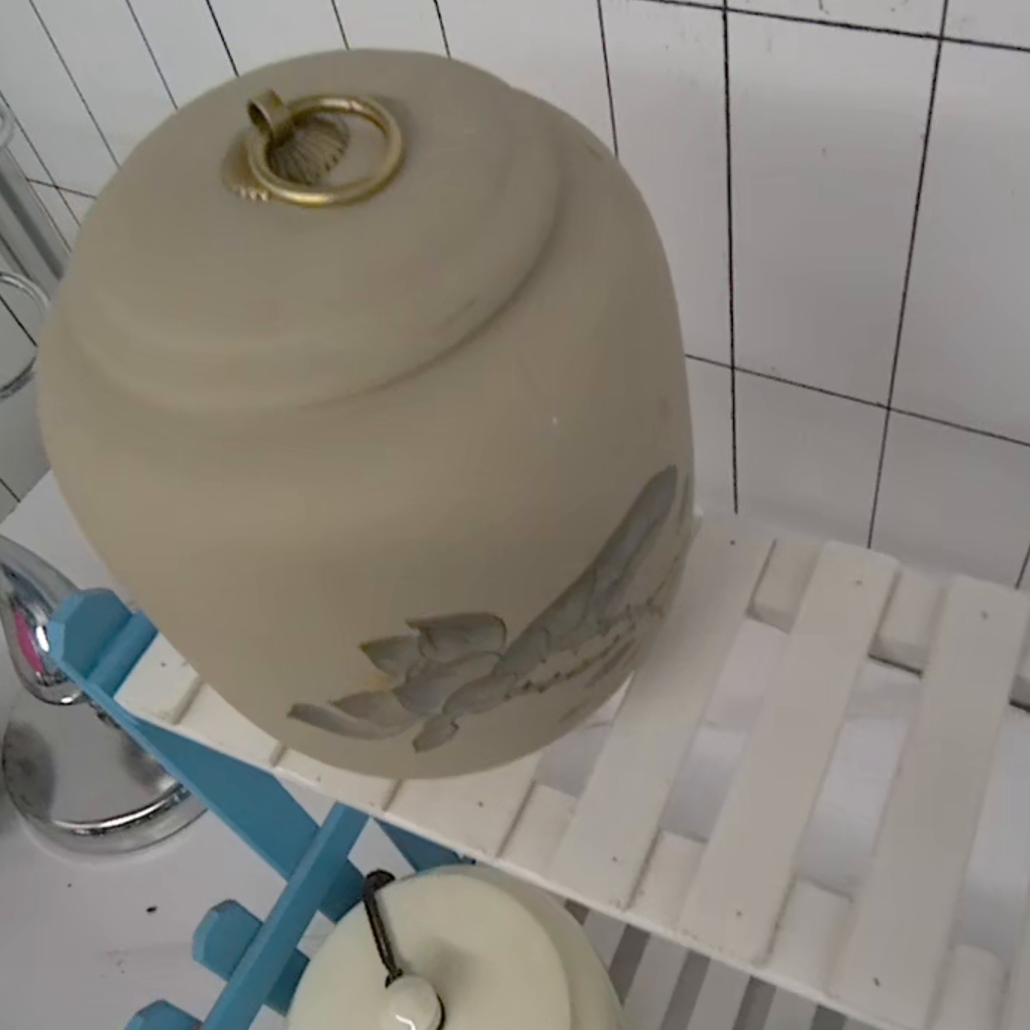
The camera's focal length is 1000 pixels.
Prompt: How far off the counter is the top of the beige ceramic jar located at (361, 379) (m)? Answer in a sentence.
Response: It reaches 0.400 meters.

